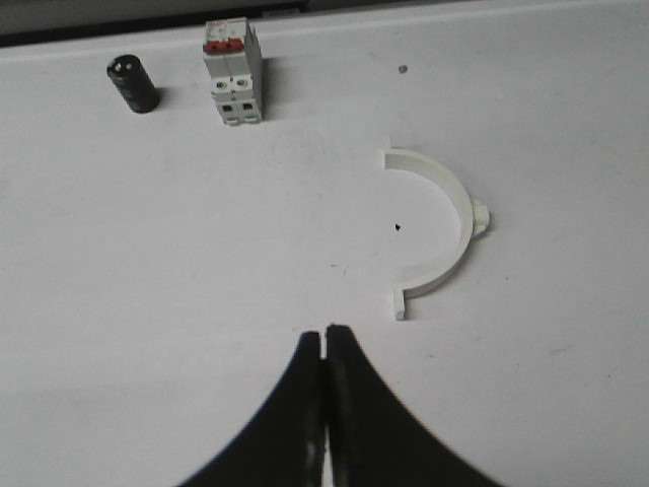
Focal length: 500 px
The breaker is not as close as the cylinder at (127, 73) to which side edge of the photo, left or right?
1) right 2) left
2
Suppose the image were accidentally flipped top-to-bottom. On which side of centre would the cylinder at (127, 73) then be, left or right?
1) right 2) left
2
